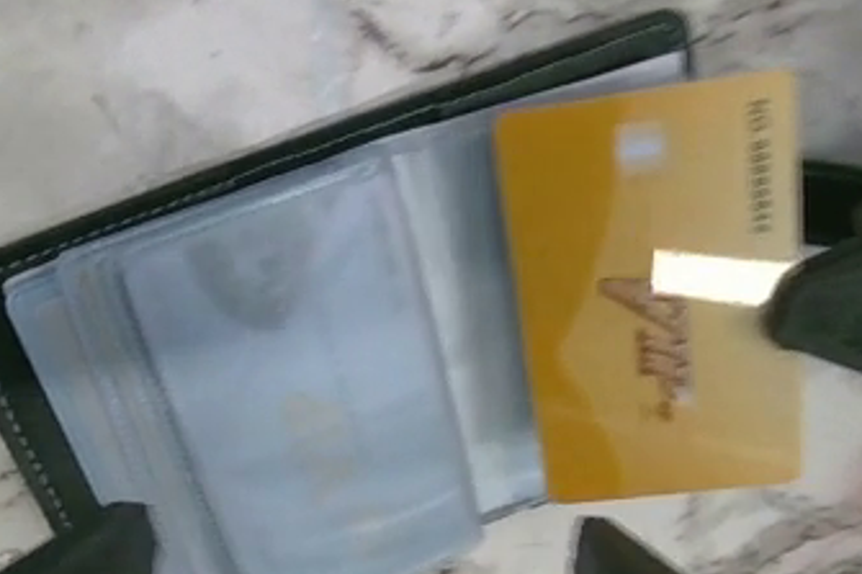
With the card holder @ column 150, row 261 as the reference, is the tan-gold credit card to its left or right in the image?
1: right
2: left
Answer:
1
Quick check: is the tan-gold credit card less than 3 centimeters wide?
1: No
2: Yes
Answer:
1
